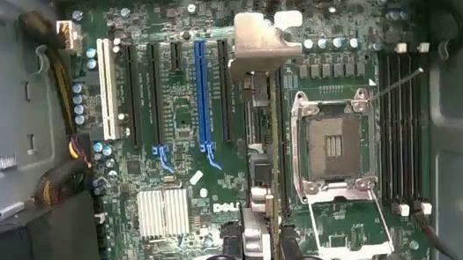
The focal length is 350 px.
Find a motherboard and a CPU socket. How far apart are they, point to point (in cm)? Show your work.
Motherboard: at (188, 137), depth ≈ 31.1 cm
CPU socket: at (332, 166), depth ≈ 31.5 cm
Offset in the image plane ≈ 13.3 cm
Depth offset = 31.5 − 31.1 = 0.4 cm
Distance = √(offset in the image plane² + depth offset²) = √(13.3² + 0.4²) = 13.3 cm
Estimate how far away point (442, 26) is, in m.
0.295
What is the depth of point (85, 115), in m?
0.305
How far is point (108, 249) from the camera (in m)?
0.313
